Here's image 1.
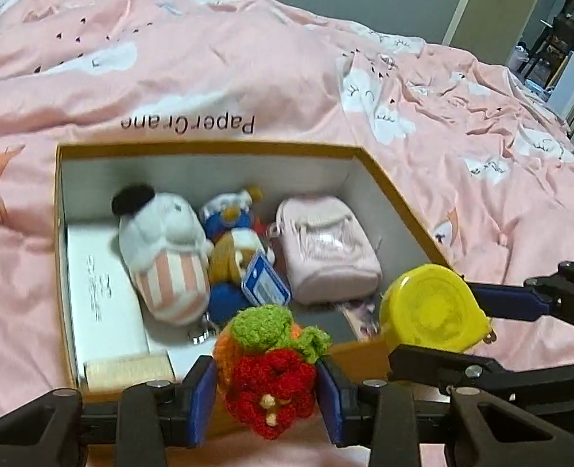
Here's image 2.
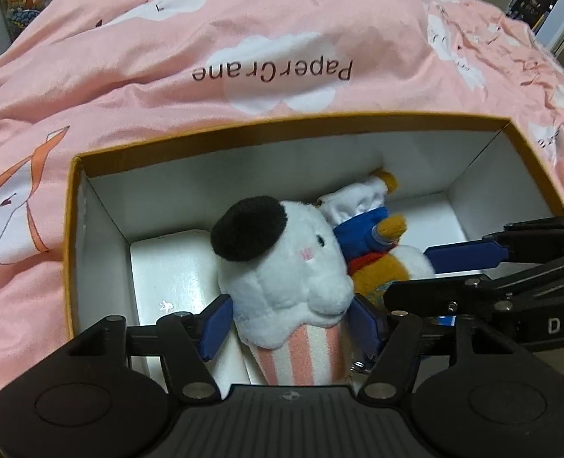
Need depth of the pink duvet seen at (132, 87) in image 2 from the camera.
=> around 25.1 cm
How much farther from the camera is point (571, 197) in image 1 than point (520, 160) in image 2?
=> 42.8 cm
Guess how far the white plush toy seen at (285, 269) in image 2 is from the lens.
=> around 13.3 cm
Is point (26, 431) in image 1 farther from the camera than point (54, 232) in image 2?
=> no
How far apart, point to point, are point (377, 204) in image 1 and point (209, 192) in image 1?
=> around 16.4 cm
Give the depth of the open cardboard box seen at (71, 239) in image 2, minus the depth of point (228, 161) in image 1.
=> -28.0 cm
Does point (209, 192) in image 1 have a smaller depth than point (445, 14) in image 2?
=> yes
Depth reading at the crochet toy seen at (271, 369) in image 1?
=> around 13.5 cm
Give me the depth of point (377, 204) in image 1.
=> around 41.7 cm
